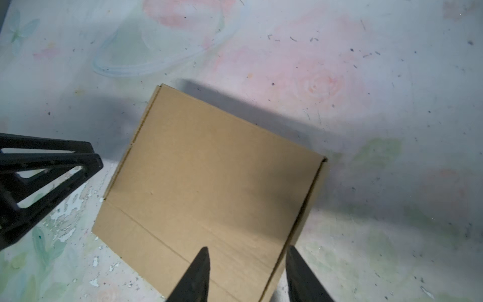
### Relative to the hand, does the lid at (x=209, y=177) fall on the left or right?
From what I can see, left.

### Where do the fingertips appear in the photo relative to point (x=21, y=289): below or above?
In the photo, the fingertips are above point (x=21, y=289).

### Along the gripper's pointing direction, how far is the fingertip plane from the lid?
Approximately 8.1 cm.

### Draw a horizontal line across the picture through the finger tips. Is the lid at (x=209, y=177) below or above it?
In the picture, the lid at (x=209, y=177) is above the finger tips.

